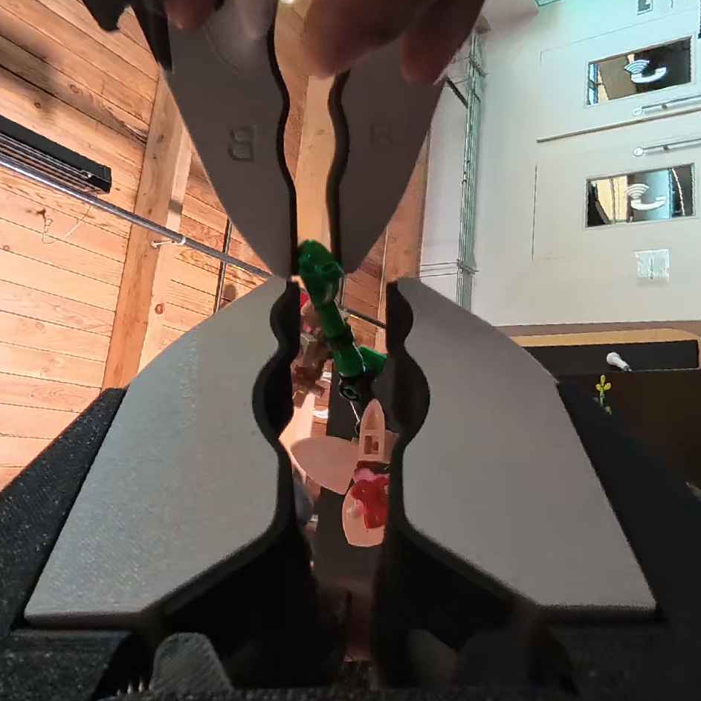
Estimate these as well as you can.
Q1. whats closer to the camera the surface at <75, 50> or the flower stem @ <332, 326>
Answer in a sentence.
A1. Of the surface at <75, 50> and the flower stem @ <332, 326>, the lower depth value goes to the flower stem @ <332, 326>.

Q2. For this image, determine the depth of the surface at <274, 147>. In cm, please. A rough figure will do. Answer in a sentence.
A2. Relative to the camera, the surface at <274, 147> sits at a depth of 13 centimeters.

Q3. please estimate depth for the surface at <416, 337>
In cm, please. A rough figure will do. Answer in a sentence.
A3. Along the camera's viewing axis, the surface at <416, 337> is 11 centimeters out.

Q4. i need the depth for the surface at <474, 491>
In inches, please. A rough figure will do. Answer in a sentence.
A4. The range from the camera to the surface at <474, 491> is 3 inches.

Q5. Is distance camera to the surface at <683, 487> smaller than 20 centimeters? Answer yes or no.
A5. yes

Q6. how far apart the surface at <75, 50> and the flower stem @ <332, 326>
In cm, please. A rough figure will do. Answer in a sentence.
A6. The distance from the surface at <75, 50> to the flower stem @ <332, 326> is 328 centimeters.

